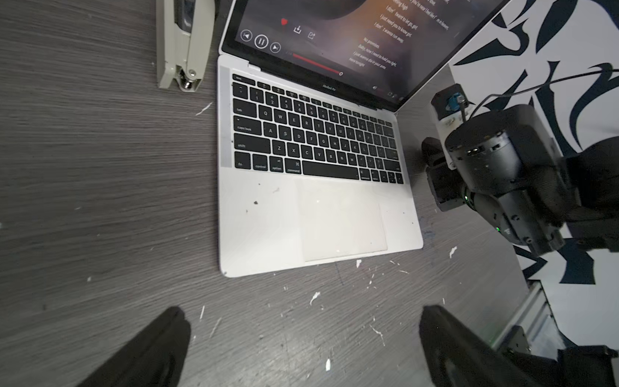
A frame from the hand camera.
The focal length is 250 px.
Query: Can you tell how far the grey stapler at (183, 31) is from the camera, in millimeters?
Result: 212 millimeters.
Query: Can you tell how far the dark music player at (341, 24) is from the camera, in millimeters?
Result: 262 millimeters.
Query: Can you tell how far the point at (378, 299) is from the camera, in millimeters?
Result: 318 millimeters.
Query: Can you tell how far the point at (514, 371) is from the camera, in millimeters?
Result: 70 millimeters.
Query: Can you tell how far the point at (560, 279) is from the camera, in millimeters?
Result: 627 millimeters.
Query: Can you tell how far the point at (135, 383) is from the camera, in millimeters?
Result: 72 millimeters.
